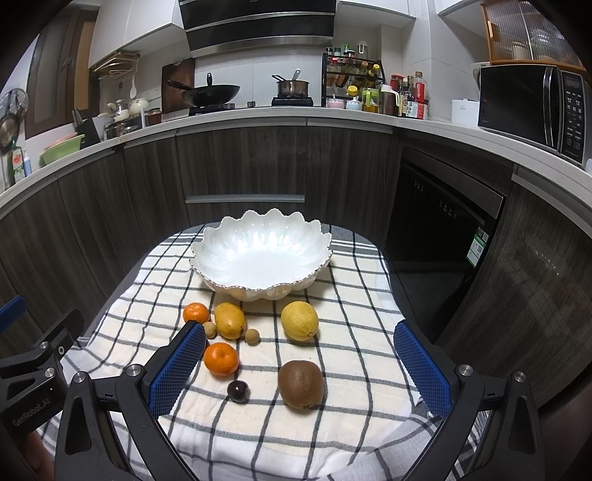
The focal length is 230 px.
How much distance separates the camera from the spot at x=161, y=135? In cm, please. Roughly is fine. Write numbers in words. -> eighty-one centimetres
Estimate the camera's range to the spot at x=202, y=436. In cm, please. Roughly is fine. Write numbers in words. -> nineteen centimetres
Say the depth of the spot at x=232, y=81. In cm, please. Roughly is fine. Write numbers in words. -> one hundred nine centimetres
